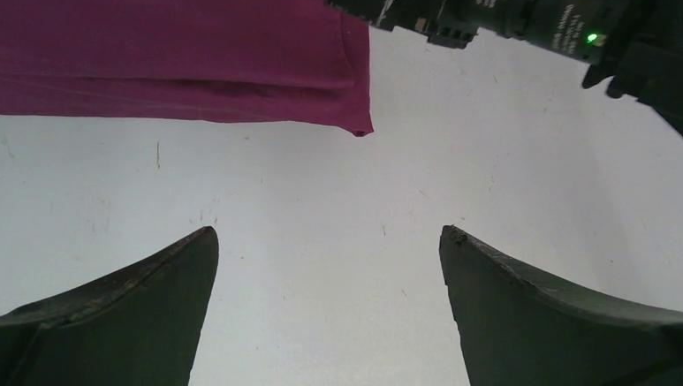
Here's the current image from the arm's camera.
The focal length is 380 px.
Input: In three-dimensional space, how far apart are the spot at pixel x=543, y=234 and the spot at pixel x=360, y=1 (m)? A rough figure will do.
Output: 0.38m
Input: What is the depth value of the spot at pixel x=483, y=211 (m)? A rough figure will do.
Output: 0.47m
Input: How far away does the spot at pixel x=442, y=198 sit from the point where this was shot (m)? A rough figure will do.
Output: 0.45m
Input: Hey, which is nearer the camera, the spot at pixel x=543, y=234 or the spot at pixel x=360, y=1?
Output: the spot at pixel x=360, y=1
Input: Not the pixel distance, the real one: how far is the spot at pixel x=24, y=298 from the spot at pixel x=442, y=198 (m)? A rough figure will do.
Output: 0.41m
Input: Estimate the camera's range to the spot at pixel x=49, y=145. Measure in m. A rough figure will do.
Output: 0.32m
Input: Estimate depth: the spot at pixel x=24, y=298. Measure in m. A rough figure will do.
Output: 0.30m
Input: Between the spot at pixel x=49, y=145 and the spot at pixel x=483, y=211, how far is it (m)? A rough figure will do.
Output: 0.46m
